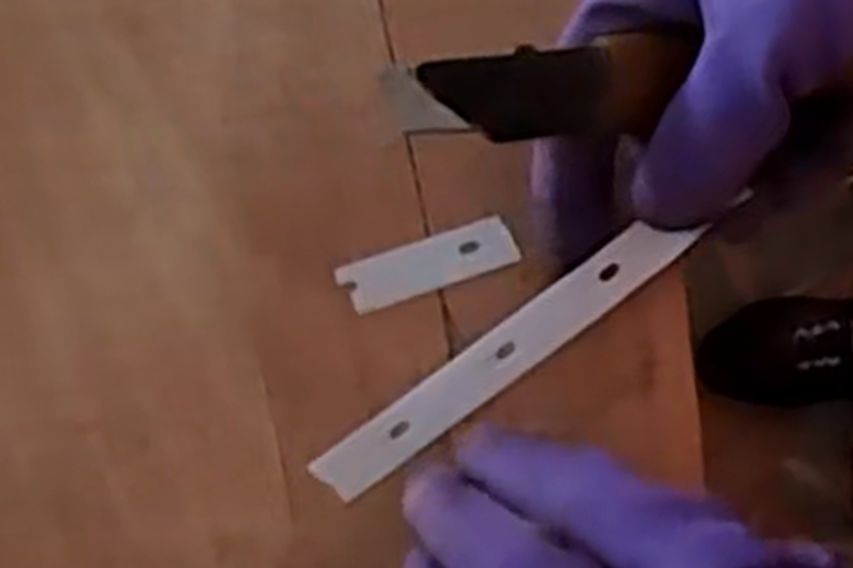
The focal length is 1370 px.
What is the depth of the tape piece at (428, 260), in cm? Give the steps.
Edges: (347, 294), (513, 237)
Physical size ~ 4.6 cm
Apparent size = sqrt((513 - 347)**2 + (294 - 237)**2) = 176 px
Depth = focal length * physical size / apparent size = 1370 * 4.6 / 176 = 35.8 cm
